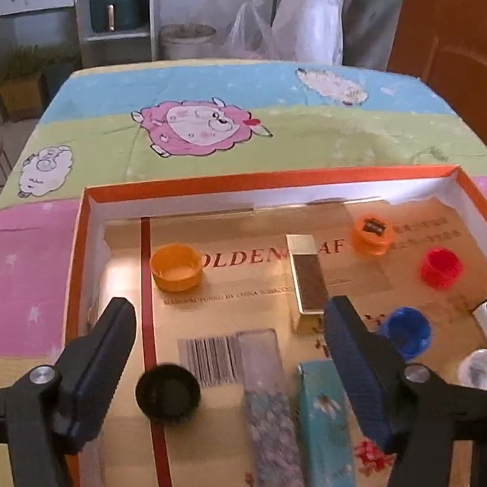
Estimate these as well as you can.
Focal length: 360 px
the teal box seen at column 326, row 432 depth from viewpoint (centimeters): 13.8
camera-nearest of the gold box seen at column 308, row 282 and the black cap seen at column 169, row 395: black cap
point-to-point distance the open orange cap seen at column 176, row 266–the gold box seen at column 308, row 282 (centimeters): 7.8
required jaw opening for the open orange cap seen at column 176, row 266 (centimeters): 3.1
